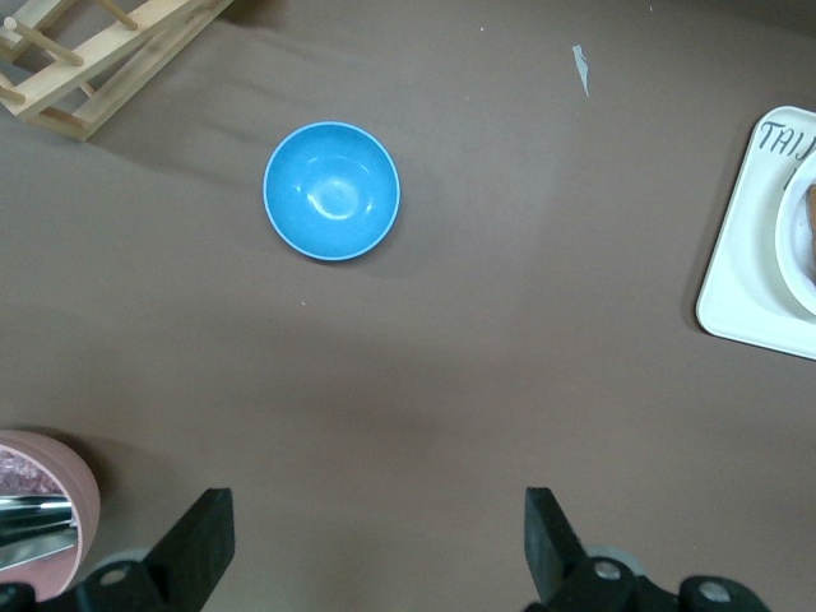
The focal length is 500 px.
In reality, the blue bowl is 14 centimetres wide.
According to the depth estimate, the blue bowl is 52 centimetres from the camera.
